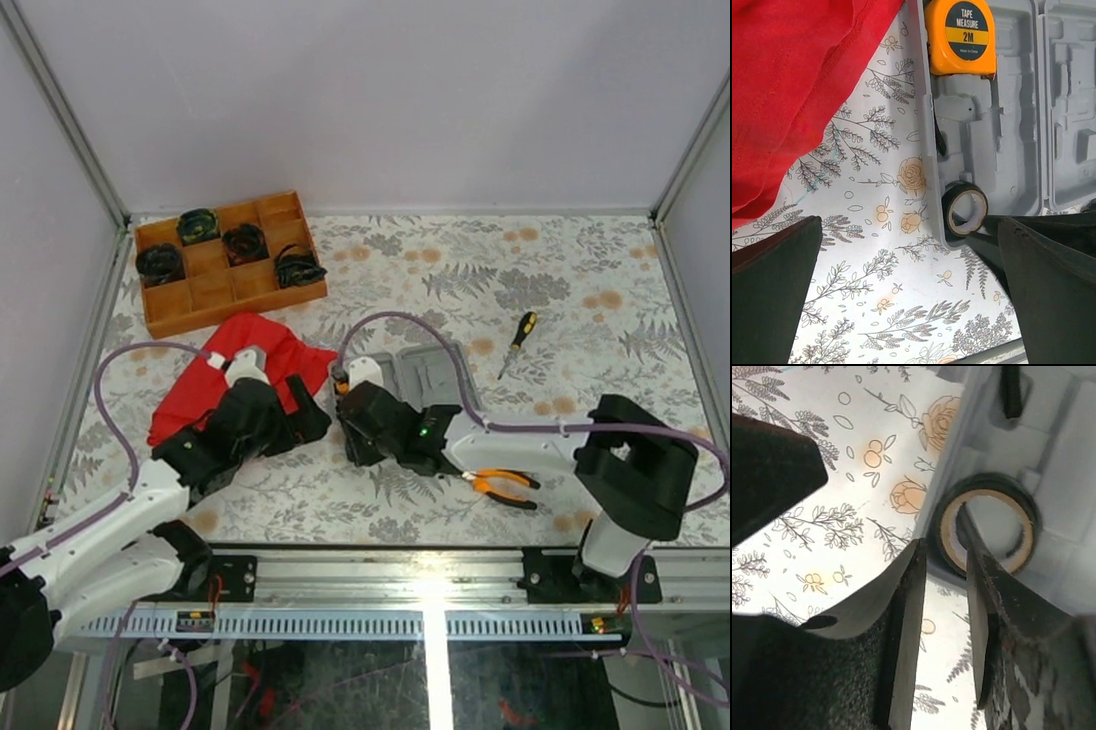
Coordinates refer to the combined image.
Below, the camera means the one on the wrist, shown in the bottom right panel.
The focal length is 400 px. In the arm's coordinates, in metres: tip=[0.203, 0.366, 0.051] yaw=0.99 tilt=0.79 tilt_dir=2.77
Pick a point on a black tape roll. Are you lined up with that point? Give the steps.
Black tape roll: at (985, 519)
Going straight down, the gripper lands at: (956, 538)
Gap right in the picture ≈ 0.011 m
Gap up in the picture ≈ 0.006 m
Picture right, in the arm's axes = (cos(yaw), sin(yaw)) = (cos(0.99), sin(0.99)) = (0.549, 0.836)
Picture up, in the arm's axes = (-sin(yaw), cos(yaw)) = (-0.836, 0.549)
Move = gap right * picture right + gap up * picture up = 0.011 * (0.549, 0.836) + 0.006 * (-0.836, 0.549) = (0.001, 0.012) m
New position = tip + move = (0.203, 0.366) + (0.001, 0.012) = (0.204, 0.378) m
Distance to move = sqrt(0.001^2 + 0.012^2) = 0.012 m
Lined up (within 0.02 m)? 0.012 < 0.02, so yes
